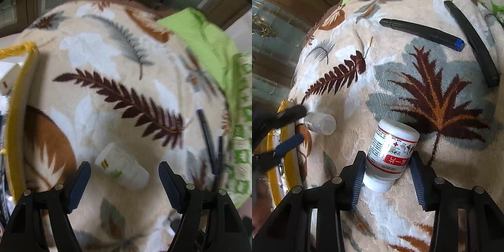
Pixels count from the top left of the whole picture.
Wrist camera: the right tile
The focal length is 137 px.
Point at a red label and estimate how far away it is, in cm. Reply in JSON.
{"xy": [392, 155], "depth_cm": 9.8}
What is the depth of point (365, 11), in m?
0.22
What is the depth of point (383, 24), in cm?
17.7
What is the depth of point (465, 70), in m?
0.10
